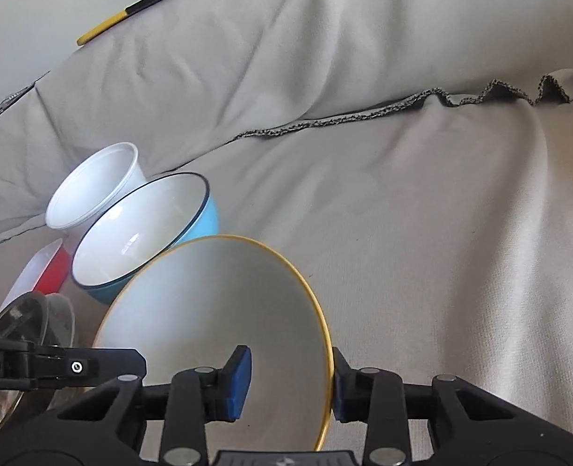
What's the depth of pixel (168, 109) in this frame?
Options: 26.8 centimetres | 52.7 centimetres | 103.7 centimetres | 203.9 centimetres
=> 52.7 centimetres
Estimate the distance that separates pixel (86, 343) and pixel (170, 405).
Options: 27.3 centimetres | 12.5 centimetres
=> 27.3 centimetres
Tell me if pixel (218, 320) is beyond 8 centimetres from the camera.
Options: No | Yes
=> Yes
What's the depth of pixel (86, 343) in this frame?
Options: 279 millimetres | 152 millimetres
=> 279 millimetres
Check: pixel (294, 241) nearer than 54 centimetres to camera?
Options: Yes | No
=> Yes
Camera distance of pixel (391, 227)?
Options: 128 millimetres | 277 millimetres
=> 277 millimetres
